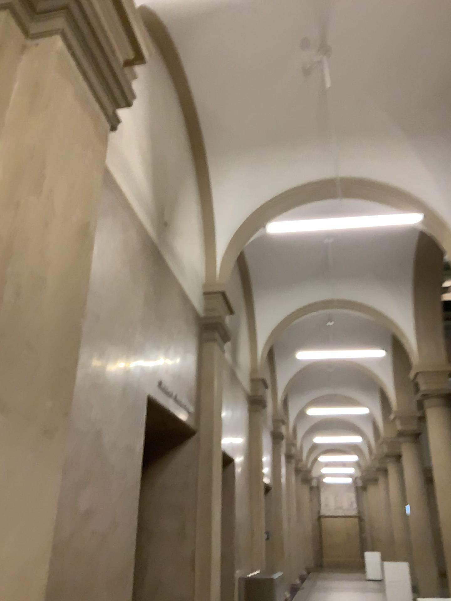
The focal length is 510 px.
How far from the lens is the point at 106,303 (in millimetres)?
3717

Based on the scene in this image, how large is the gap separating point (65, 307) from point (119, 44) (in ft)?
6.14

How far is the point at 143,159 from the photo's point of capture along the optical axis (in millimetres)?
4672

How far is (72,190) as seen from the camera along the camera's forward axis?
256cm

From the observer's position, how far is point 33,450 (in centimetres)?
205

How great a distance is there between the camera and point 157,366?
183 inches

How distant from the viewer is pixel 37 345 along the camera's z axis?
214 cm

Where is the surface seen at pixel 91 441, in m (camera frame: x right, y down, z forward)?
(-0.89, 0.94, 3.34)

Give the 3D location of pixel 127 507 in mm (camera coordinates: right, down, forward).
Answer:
(-770, 1611, 3910)

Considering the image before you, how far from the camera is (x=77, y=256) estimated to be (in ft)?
8.34

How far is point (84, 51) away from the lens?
2795 millimetres

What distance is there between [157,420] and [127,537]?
110cm

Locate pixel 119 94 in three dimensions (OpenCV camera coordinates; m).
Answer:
(-0.67, -1.28, 3.16)

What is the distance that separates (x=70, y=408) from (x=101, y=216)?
157cm

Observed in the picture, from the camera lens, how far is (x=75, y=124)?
8.68 ft

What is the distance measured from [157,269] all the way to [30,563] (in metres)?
3.25
